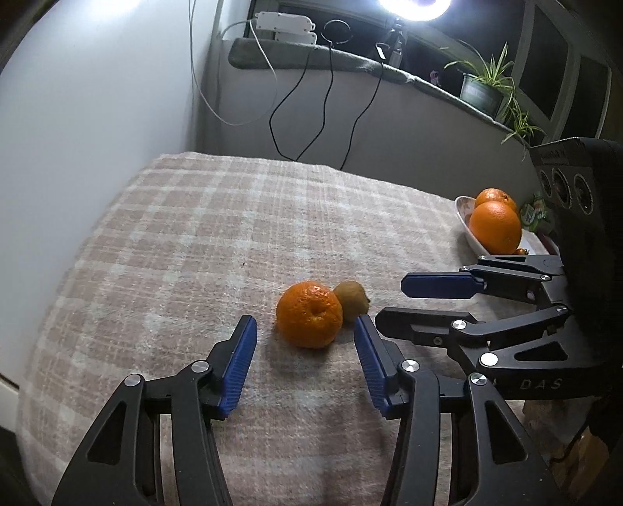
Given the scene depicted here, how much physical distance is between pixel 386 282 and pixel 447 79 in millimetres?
1376

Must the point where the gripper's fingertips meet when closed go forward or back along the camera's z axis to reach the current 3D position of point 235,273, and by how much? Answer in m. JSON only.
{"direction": "forward", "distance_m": 0.032}

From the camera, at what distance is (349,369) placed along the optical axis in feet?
0.424

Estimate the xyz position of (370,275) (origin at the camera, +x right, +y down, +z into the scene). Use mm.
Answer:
(51, 13, 187)

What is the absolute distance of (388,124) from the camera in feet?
1.632

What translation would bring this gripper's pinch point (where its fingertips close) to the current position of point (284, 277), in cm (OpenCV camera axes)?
(-1.6, -2.2, 3.8)

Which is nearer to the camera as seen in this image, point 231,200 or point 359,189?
point 231,200

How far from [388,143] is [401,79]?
0.580ft

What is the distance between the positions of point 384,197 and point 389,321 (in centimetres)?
20.4

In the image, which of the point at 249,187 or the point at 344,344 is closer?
the point at 344,344

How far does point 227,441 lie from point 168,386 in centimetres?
4.9

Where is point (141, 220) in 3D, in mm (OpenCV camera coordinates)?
(-150, -35, 178)

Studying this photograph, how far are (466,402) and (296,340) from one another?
9.1 cm

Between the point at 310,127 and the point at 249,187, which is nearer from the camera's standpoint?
the point at 249,187

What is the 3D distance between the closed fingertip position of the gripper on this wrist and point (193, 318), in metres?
0.069

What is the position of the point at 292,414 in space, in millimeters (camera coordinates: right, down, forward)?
(-8, 80, 105)

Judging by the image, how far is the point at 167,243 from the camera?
0.167 meters

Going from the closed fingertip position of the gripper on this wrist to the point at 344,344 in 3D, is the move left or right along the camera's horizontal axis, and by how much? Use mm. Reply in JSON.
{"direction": "right", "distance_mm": 23}

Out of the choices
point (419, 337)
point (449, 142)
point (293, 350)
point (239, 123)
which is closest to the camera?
point (419, 337)

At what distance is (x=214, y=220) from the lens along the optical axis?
0.642 feet

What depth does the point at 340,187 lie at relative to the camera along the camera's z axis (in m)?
0.278

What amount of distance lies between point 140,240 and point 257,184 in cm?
13.6

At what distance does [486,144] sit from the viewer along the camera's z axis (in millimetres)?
513

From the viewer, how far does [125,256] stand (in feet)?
0.487

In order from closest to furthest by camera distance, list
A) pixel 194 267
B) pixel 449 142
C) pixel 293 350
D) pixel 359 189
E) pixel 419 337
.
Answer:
pixel 419 337 → pixel 293 350 → pixel 194 267 → pixel 359 189 → pixel 449 142

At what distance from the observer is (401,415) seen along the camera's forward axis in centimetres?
6.8

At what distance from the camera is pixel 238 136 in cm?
49.8
